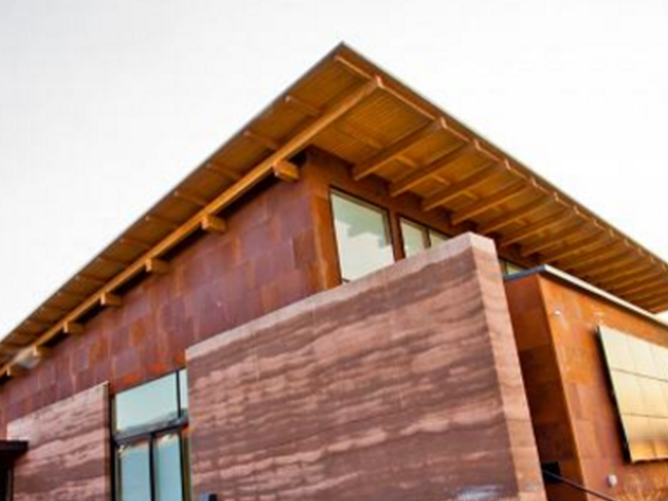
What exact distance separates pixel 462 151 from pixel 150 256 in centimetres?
703

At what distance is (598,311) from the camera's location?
1141cm

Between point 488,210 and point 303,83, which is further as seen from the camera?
point 488,210

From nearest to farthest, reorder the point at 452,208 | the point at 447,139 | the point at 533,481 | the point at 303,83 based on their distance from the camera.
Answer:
the point at 533,481, the point at 303,83, the point at 447,139, the point at 452,208

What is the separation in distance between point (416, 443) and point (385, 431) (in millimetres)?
497

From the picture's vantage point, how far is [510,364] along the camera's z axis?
7.18 metres

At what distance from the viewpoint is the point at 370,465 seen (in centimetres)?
786

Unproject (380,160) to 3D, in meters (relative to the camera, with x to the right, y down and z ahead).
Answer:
(0.78, -1.62, 10.71)

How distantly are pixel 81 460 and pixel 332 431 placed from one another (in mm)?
8957

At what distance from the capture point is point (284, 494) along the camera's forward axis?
29.1ft

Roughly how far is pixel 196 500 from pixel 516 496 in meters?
6.28

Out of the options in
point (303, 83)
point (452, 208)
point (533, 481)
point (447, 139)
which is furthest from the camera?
point (452, 208)

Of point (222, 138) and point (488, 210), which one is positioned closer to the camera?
point (222, 138)

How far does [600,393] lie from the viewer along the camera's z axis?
10.3m

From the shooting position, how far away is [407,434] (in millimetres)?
7576

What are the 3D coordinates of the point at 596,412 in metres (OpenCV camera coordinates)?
(4.25, 2.69, 9.97)

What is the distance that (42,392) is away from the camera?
16.9 meters

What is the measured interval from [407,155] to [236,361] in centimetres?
491

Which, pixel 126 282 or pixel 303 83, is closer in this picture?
pixel 303 83

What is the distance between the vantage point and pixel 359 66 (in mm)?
8823

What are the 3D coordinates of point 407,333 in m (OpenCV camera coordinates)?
(0.96, 1.13, 7.88)

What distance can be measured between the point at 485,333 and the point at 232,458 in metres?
5.29

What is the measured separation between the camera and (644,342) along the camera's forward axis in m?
12.5
